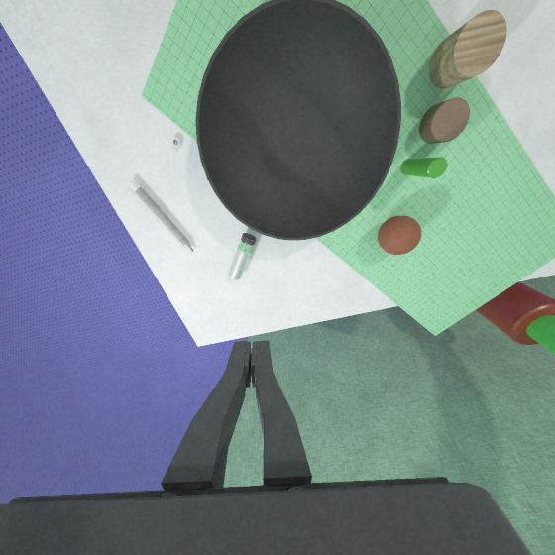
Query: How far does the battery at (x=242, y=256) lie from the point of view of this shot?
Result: 12.2 in
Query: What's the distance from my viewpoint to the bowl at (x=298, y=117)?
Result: 9.7 in
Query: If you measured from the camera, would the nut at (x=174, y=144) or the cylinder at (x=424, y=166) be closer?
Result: The cylinder
